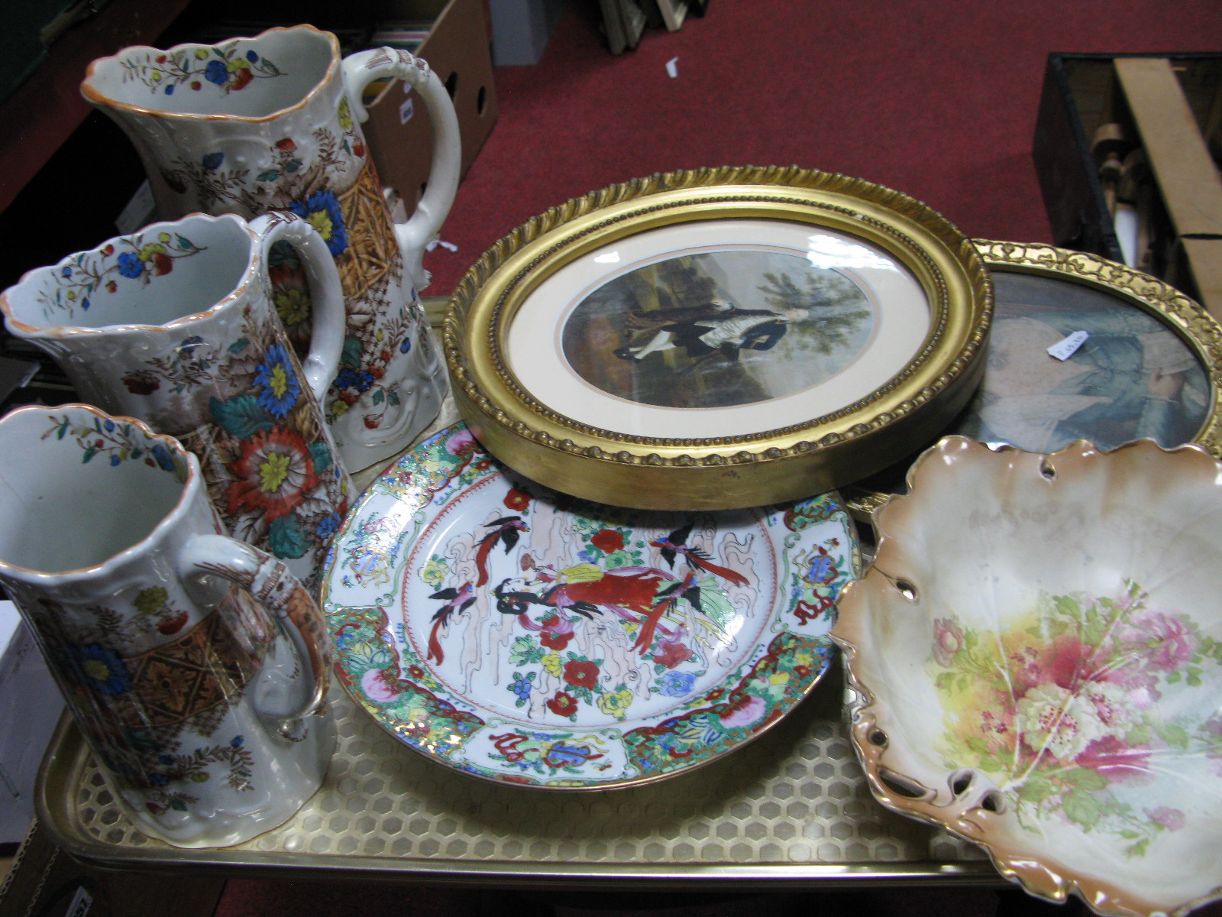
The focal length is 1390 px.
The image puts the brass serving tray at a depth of 65.0 centimeters.
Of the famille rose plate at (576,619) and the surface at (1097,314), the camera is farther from the surface at (1097,314).
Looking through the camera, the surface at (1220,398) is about 74.7 centimeters away.
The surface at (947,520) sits 67.6 centimeters from the camera.
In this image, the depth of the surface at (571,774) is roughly 62.0 centimeters.
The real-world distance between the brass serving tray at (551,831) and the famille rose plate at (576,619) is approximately 11.0 centimeters.
